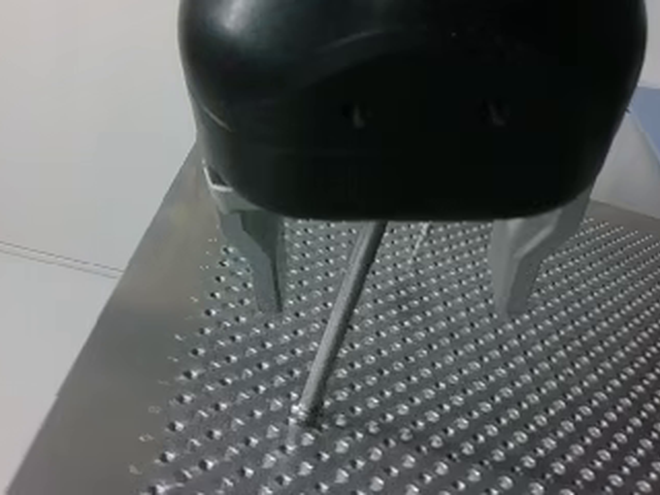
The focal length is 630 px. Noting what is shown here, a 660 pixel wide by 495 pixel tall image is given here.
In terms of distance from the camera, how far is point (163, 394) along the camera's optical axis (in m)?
0.349

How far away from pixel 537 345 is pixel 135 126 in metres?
1.001

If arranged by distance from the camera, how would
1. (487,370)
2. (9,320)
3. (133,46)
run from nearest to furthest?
(487,370), (133,46), (9,320)

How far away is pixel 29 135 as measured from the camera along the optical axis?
1.282m

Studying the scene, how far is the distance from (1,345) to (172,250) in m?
0.931

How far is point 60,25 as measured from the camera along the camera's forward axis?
1164mm

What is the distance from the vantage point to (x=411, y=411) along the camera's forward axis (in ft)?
1.283

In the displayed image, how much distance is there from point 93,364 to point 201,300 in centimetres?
9.1

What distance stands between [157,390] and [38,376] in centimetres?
96.1

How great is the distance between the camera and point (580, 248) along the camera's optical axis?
675 mm

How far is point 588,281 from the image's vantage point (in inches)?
24.14

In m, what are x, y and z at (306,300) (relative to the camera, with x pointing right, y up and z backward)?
(-0.017, -0.039, -0.459)

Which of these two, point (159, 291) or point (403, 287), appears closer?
point (159, 291)

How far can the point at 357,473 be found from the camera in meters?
0.339

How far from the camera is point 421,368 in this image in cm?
43.0

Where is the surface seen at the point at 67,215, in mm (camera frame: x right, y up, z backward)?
(-572, 69, -1385)

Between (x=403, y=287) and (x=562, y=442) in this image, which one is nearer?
(x=562, y=442)

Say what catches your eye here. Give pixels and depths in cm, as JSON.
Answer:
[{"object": "thin upright post", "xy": [337, 318], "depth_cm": 32.3}]
